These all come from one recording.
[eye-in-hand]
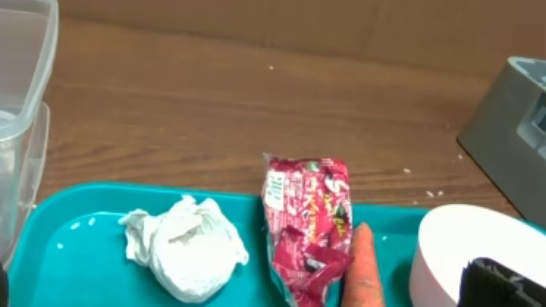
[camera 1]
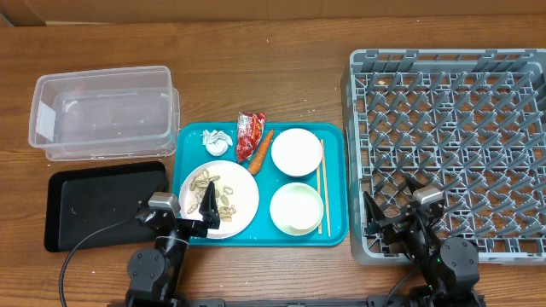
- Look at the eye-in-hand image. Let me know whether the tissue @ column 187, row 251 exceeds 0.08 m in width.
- no
